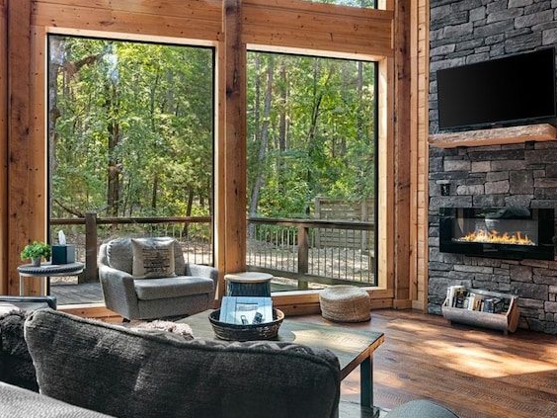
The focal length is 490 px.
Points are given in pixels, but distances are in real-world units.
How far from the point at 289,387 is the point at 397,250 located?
497 cm

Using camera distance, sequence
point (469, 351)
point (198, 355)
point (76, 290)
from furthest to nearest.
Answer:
point (76, 290), point (469, 351), point (198, 355)

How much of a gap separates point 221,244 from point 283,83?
1.98m

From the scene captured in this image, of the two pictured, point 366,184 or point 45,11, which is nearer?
point 45,11

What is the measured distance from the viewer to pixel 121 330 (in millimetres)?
881

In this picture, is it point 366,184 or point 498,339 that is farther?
point 366,184

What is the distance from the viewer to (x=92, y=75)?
485cm

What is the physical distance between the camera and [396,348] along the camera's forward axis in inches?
157

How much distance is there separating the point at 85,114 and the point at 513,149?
4.22 metres

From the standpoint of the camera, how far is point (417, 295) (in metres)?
5.50

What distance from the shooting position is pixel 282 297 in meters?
5.18

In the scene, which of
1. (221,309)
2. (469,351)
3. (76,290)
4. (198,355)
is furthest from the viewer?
(76,290)

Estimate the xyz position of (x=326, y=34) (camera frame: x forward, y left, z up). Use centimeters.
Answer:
(533, -52, 191)

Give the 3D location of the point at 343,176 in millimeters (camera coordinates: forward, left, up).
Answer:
(5690, -755, 381)

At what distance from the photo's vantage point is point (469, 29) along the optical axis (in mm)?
5041

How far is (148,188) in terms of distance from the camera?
501cm

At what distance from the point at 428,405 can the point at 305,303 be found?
160 inches

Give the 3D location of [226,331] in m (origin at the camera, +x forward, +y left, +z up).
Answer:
(2.25, 0.24, -0.57)

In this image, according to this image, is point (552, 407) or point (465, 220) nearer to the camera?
point (552, 407)

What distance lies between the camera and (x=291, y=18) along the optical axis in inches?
205

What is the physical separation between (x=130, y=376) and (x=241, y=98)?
452 centimetres

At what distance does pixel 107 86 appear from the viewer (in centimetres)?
487

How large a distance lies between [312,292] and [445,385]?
2.32 meters
